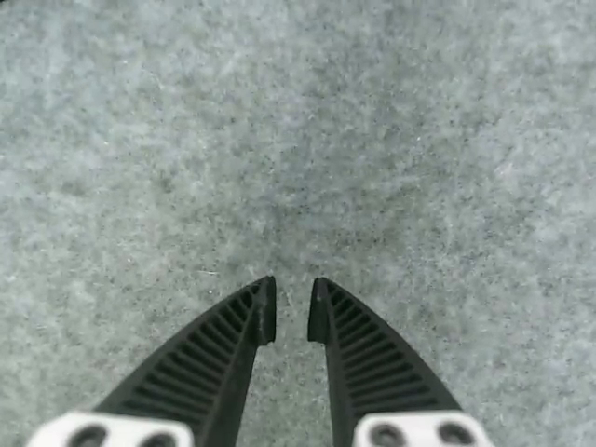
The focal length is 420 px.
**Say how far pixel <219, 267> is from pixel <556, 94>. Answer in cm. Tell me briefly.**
Straight-line distance, pixel <219, 267> to pixel <556, 94>: 13.5 cm.

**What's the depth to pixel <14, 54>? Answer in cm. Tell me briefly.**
Pixel <14, 54> sits 14.6 cm from the camera.

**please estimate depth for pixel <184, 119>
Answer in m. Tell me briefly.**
The camera sees pixel <184, 119> at a depth of 0.147 m.

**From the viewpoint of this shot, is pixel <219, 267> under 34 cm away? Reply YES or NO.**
YES.

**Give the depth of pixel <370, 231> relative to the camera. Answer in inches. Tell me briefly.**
Looking through the camera, pixel <370, 231> is about 5.8 in away.

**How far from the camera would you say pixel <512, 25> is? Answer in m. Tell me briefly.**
From where the picture was taken, pixel <512, 25> is about 0.152 m away.

